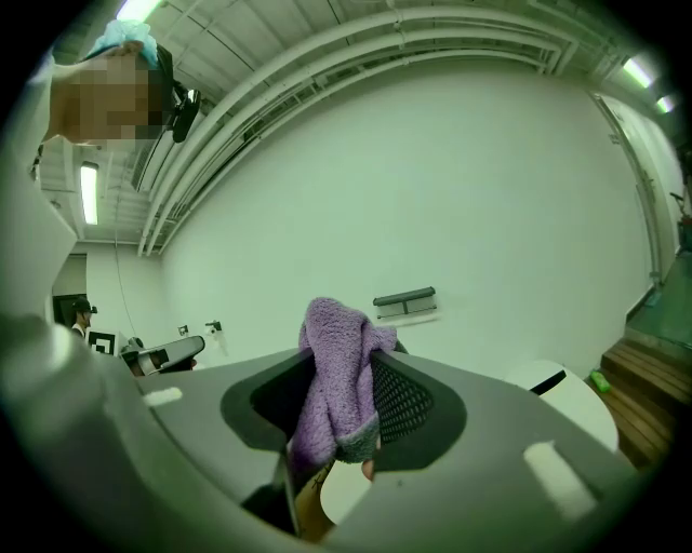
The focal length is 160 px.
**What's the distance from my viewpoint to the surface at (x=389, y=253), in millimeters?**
824 millimeters

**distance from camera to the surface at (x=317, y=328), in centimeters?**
9.7 centimeters

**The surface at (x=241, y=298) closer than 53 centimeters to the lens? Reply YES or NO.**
NO

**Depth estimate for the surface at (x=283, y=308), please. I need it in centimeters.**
108.3 centimeters

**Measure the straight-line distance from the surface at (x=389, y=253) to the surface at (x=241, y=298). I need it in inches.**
48.8 inches

